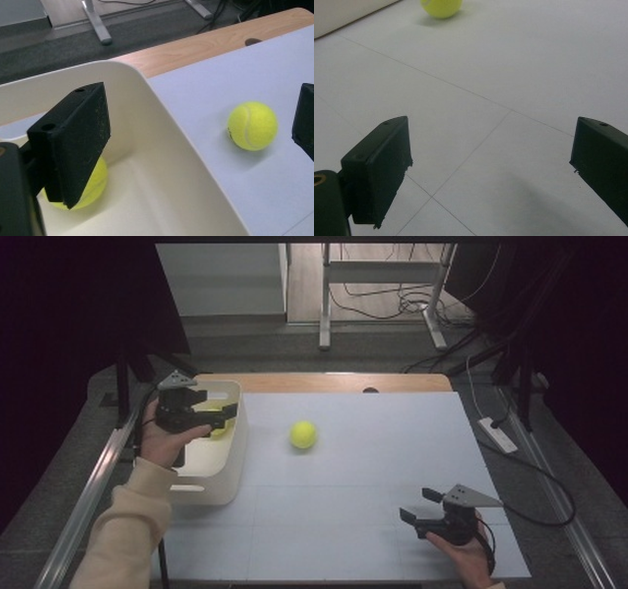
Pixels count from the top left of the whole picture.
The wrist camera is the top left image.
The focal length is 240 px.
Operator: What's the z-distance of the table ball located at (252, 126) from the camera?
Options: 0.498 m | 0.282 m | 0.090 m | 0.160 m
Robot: 0.282 m
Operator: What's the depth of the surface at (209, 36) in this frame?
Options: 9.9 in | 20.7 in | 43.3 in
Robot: 20.7 in
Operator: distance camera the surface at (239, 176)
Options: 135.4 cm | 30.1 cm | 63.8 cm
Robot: 30.1 cm
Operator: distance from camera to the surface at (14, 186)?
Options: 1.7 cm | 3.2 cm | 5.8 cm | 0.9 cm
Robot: 5.8 cm
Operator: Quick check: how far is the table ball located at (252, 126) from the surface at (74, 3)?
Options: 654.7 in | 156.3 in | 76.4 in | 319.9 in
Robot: 76.4 in
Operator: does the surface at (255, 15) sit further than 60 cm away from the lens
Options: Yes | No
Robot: Yes
